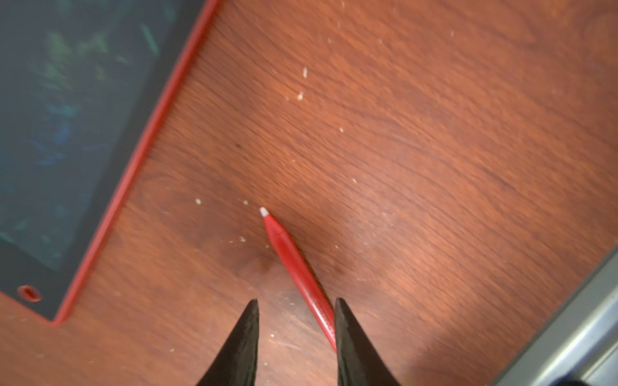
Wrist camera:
Find the depth of the stylus at (294,267). Tell me briefly. Roughly 0.100 metres from the viewpoint.
Find the depth of the table at (434,133). Tell me briefly. Somewhere near 0.094 metres.
Checking: how far is the point at (315,326) from my camera right now? Tell me briefly. Roughly 0.108 metres from the viewpoint.
What distance separates the point at (342,216) from the camera? Tell me briefly. About 0.100 metres from the camera.
What's the spatial distance between the point at (342,216) and the table at (434,133)? Tell me briefly. Straight line: 0.052 metres.
Straight-line distance, the point at (485,307) to the stylus at (294,267)? Answer in a sentence. They're about 0.095 metres apart.
How far is the point at (315,326) to the point at (321,142)? Tell me briefly. About 0.084 metres.
Compute the depth of the point at (485,307) in camera coordinates. Tell me briefly. Somewhere near 0.104 metres.
